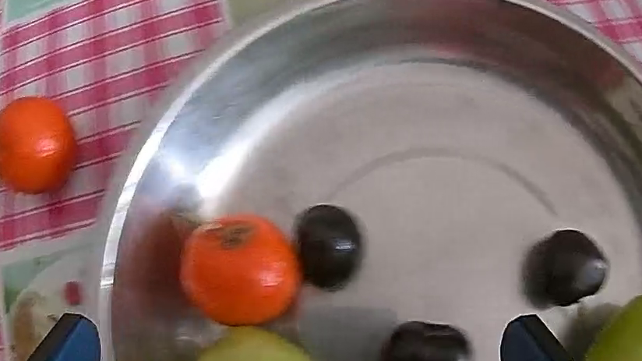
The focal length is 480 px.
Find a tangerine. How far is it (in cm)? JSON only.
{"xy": [241, 267], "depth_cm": 13.9}
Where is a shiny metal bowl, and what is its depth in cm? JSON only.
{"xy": [465, 115], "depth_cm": 18.0}
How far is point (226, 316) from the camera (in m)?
0.141
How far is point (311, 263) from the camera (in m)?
0.150
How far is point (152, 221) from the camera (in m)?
0.157
